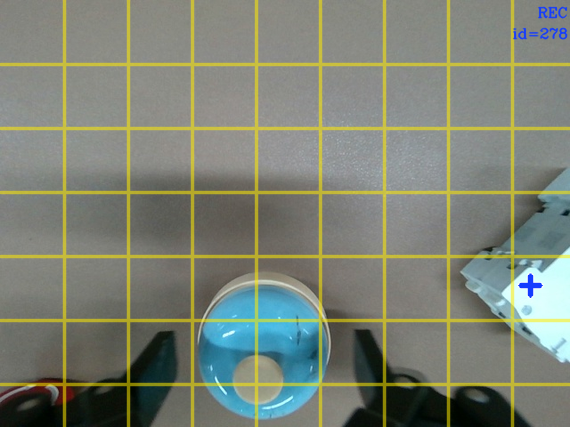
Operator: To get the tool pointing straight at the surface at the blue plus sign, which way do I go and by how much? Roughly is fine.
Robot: About 11 centimeters to the right and 4 centimeters up.
